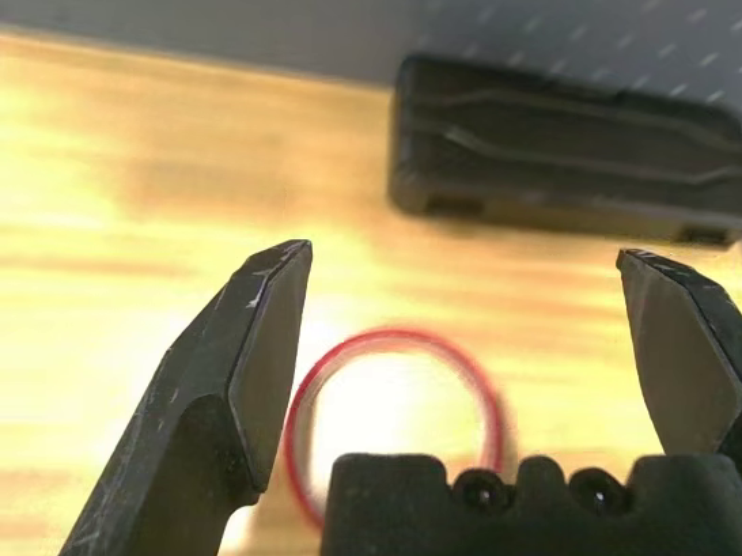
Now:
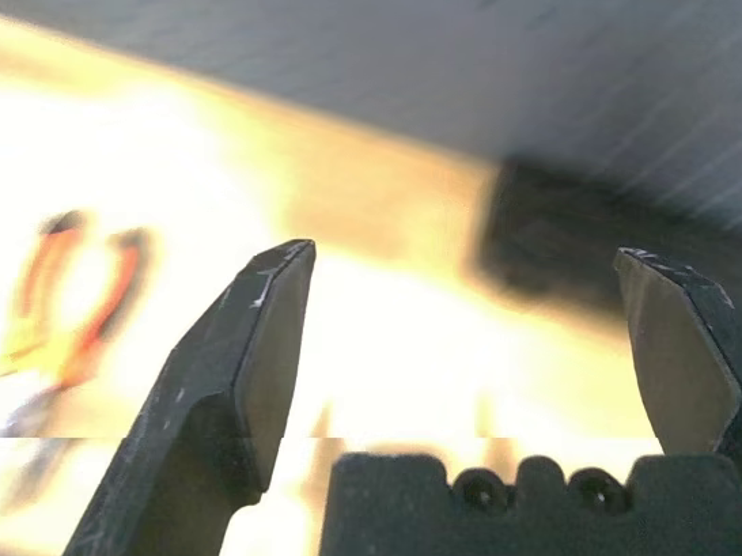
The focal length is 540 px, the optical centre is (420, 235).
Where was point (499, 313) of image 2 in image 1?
[434, 249]
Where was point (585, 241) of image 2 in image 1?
[519, 136]
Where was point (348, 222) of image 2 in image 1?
[213, 173]
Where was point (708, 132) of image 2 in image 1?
out of view
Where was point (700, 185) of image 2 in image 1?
[632, 59]
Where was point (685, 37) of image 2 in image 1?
out of view
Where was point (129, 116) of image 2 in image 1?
out of view
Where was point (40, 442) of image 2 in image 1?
out of view
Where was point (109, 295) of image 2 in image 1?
out of view
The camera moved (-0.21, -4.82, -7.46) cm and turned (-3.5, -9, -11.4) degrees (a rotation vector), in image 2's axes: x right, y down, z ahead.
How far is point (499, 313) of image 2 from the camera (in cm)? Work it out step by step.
Match in image 1: (434, 249)
Lens distortion: small
Without the rotation = (434, 249) rotated by (3.5, 9, 11.4) degrees = (520, 227)
Parallax in y = 227 - 313 = -86 px
Pixels from centre = 227 - 235 = -8 px
Depth = (focal length * move down - pixels from centre * move ahead) / parallax = (540 * (-4.82) - (-8) * (-7.46)) / (-86) = (-2602.8 - 59.68) / (-86) = -2662.48 / (-86) = 31.0 cm
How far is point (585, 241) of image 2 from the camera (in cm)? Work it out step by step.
Match in image 1: (519, 136)
Lens distortion: small
Without the rotation = (519, 136) rotated by (3.5, 9, 11.4) degrees = (634, 128)
Parallax in y = 128 - 241 = -113 px
Pixels from centre = 128 - 235 = -107 px
Depth = (focal length * move down - pixels from centre * move ahead) / parallax = (540 * (-4.82) - (-107) * (-7.46)) / (-113) = (-2602.8 - 798.22) / (-113) = -3401.02 / (-113) = 30.1 cm
